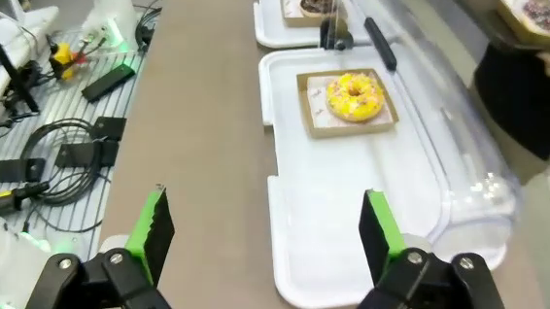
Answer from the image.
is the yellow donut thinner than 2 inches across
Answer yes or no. No.
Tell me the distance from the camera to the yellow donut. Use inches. Roughly 21.5 inches.
